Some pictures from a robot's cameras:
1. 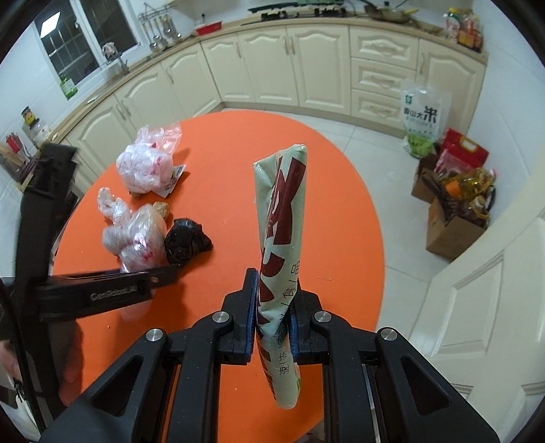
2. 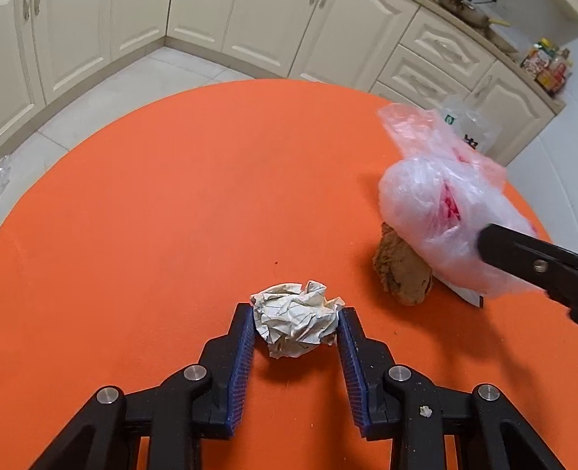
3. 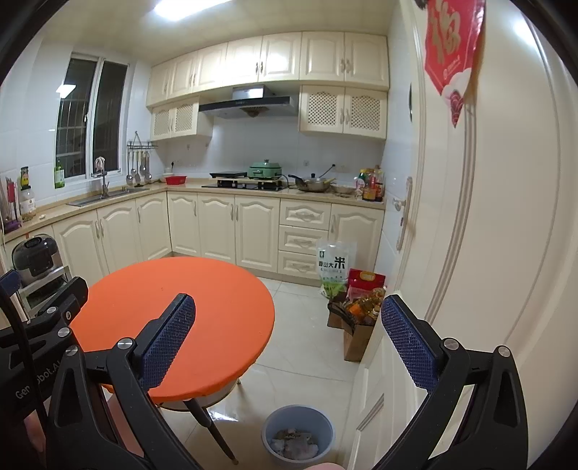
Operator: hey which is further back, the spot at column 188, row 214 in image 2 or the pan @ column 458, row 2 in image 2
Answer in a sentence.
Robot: In terms of distance to the camera, between the spot at column 188, row 214 in image 2 and the pan @ column 458, row 2 in image 2 the larger belongs to the pan @ column 458, row 2 in image 2.
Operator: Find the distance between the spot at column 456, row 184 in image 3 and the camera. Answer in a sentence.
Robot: Seen from the camera, the spot at column 456, row 184 in image 3 lies at a depth of 35 cm.
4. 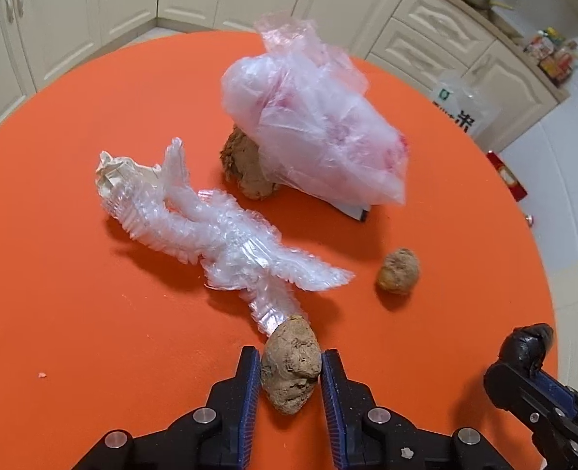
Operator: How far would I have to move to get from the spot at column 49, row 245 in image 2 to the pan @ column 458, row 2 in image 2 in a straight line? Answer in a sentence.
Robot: The 3D distance between the spot at column 49, row 245 in image 2 and the pan @ column 458, row 2 in image 2 comes to 173 cm.
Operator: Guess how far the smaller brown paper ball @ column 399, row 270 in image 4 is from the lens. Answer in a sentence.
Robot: From the lens, the smaller brown paper ball @ column 399, row 270 in image 4 is about 17 cm away.
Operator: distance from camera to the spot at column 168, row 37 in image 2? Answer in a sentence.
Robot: Seen from the camera, the spot at column 168, row 37 in image 2 lies at a depth of 154 cm.
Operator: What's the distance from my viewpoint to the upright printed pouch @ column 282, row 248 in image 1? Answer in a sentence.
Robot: Seen from the camera, the upright printed pouch @ column 282, row 248 in image 1 lies at a depth of 8 cm.
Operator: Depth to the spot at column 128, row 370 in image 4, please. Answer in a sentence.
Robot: The camera depth at the spot at column 128, row 370 in image 4 is 13 cm.
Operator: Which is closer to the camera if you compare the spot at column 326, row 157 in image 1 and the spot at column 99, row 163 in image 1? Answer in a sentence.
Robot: Of the spot at column 326, row 157 in image 1 and the spot at column 99, row 163 in image 1, the one in front from the camera's view is the spot at column 326, row 157 in image 1.
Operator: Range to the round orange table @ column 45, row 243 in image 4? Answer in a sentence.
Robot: Measured from the camera, the round orange table @ column 45, row 243 in image 4 is 15 cm away.
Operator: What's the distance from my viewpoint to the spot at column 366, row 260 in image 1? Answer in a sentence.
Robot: Along the camera's viewing axis, the spot at column 366, row 260 in image 1 is 18 cm out.
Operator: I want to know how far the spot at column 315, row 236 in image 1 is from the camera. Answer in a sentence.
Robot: Relative to the camera, the spot at column 315, row 236 in image 1 sits at a depth of 21 cm.
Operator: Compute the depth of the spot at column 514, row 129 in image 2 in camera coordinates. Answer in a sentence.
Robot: The z-distance from the camera to the spot at column 514, row 129 in image 2 is 121 cm.
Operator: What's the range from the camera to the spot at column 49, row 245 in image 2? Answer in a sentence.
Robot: The z-distance from the camera to the spot at column 49, row 245 in image 2 is 16 cm.
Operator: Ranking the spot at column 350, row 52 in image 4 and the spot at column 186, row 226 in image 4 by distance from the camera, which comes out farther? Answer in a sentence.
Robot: Between the spot at column 186, row 226 in image 4 and the spot at column 350, row 52 in image 4, the one that lies farther from the camera is the spot at column 350, row 52 in image 4.
